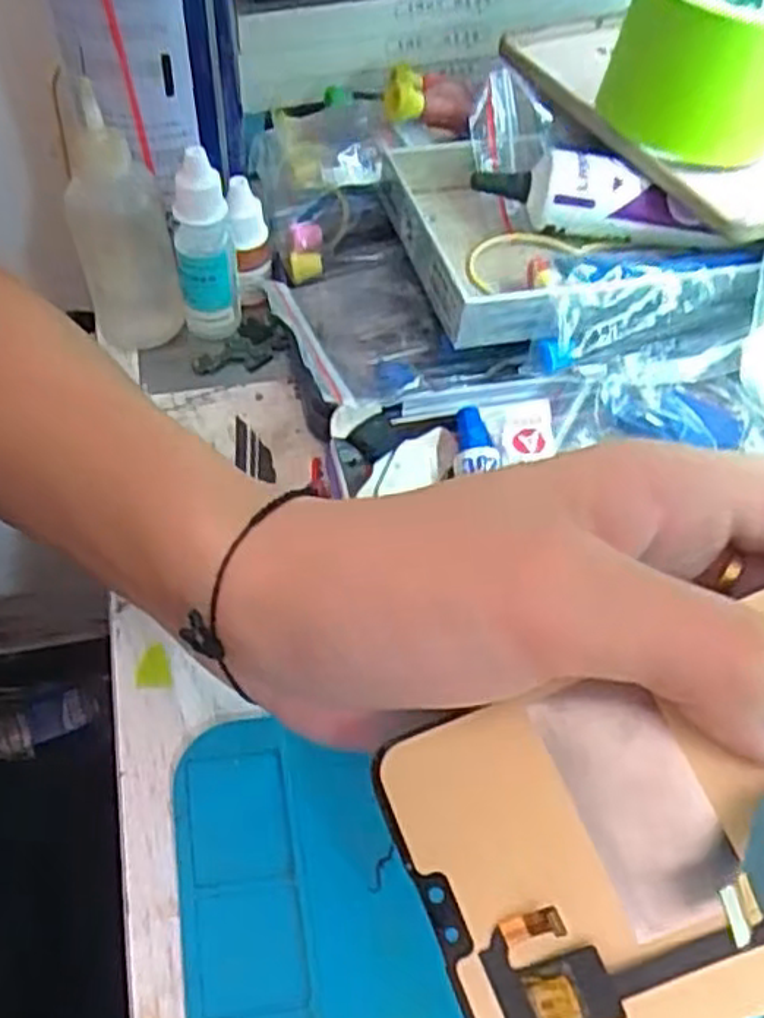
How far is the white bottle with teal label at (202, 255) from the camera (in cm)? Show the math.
Edge pixels: (189, 146), (218, 340)
Real size ≈ 7.4 cm
Size in pixels = √((218 − 189)² + (340 − 146)²) = 196 px
Focal length ≈ 890 px
Distance from the camera = focal length × real size ÷ size in pixels = 890 × 7.4 ÷ 196 = 33.6 cm
